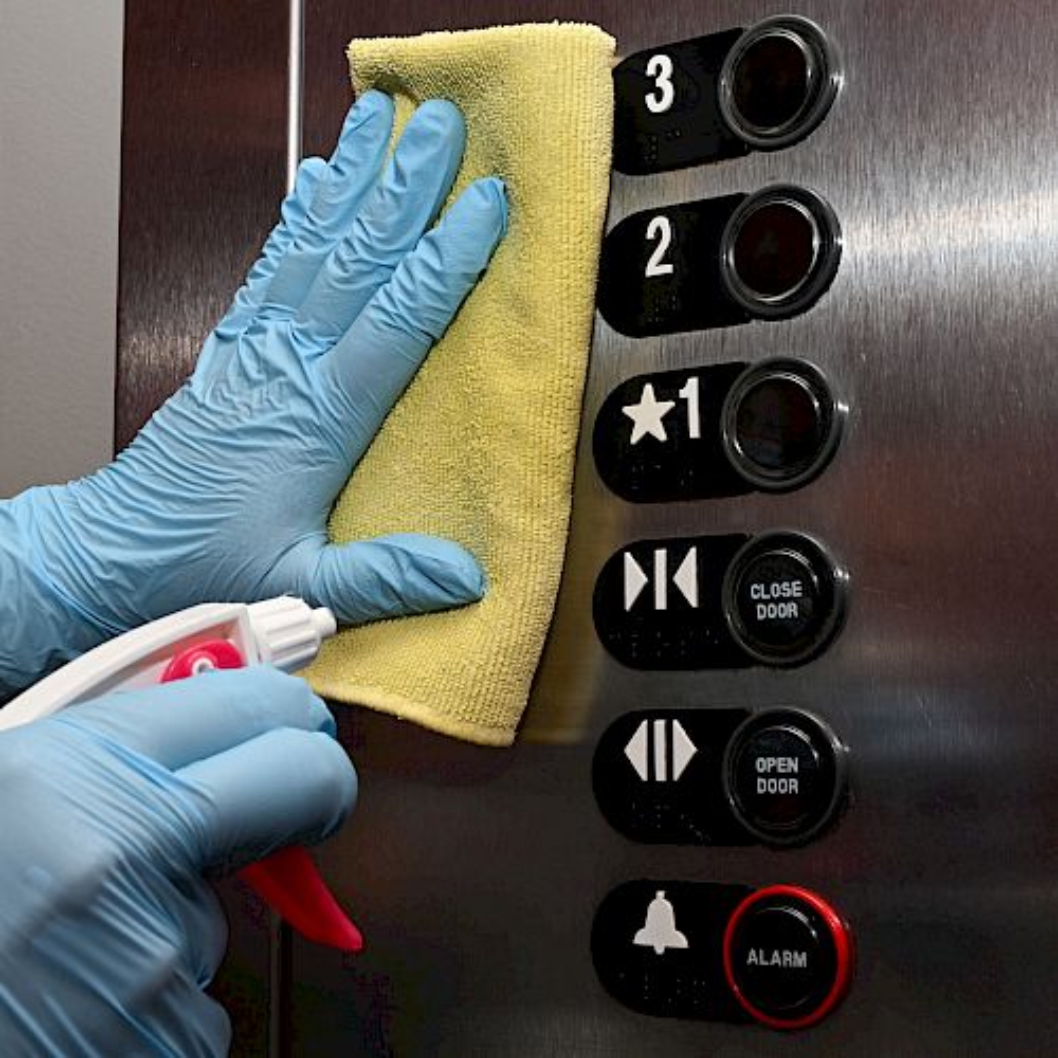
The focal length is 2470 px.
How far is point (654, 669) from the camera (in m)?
0.940
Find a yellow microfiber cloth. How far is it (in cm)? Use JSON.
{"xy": [491, 379], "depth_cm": 97.1}
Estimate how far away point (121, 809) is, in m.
0.849
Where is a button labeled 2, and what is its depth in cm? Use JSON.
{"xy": [718, 261], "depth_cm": 93.7}
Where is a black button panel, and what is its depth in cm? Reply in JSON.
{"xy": [718, 775], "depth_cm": 91.7}
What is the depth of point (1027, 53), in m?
0.897
